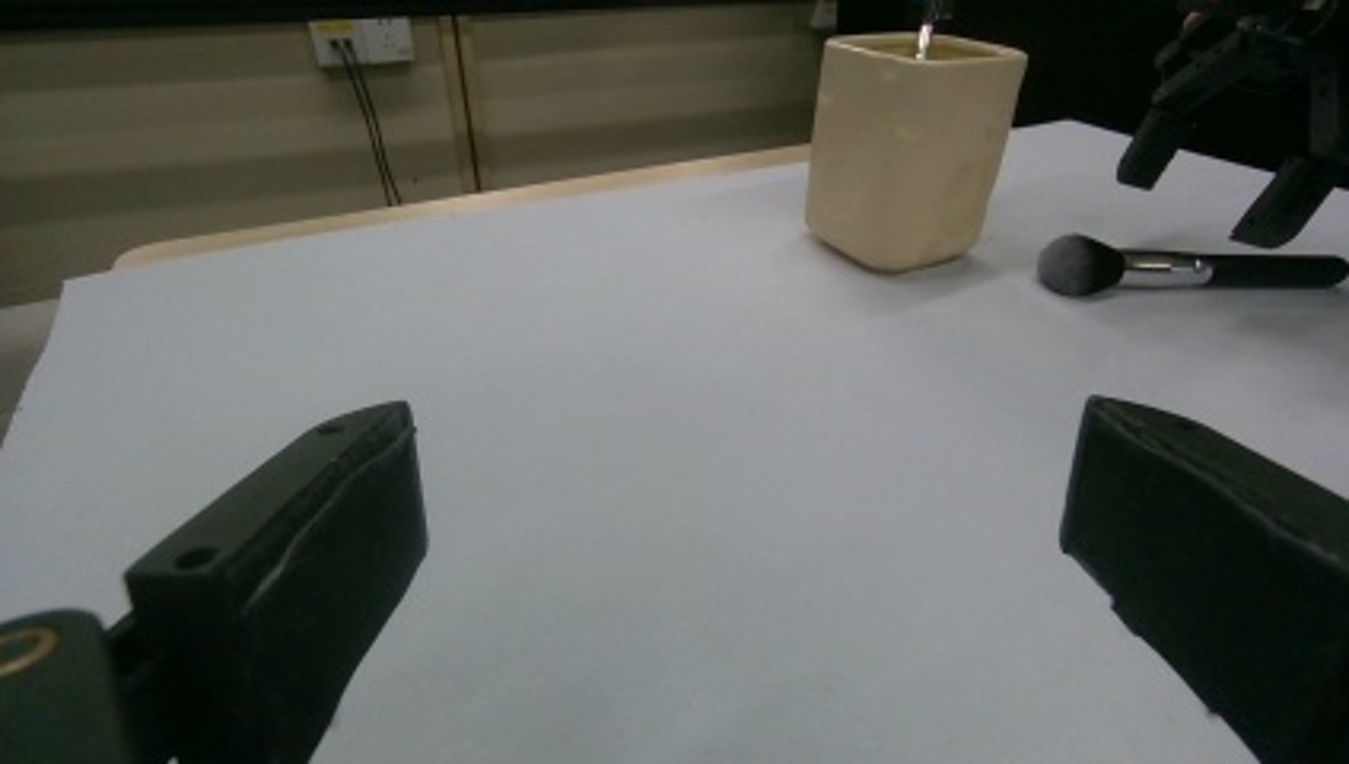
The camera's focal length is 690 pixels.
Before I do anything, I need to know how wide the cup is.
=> Approximately 9.7 centimeters.
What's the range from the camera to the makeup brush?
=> Approximately 35.8 centimeters.
